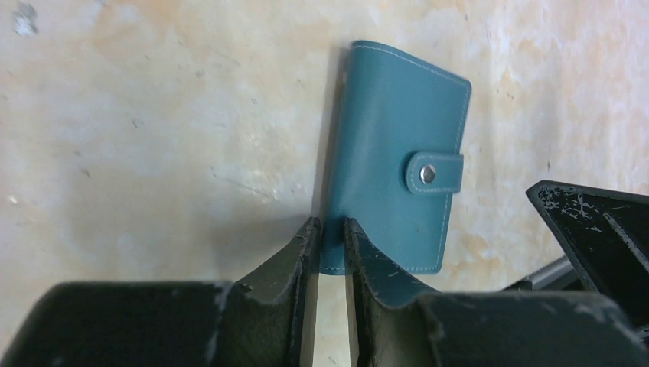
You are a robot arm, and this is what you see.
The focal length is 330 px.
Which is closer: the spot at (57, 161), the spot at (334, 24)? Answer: The spot at (57, 161).
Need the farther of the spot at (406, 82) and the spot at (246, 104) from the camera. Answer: The spot at (406, 82).
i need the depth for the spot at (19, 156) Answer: 97 millimeters.
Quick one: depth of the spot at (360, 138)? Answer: 147 millimeters.
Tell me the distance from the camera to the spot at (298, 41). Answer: 141 millimeters.
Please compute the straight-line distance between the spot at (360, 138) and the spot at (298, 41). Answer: 49 millimeters.
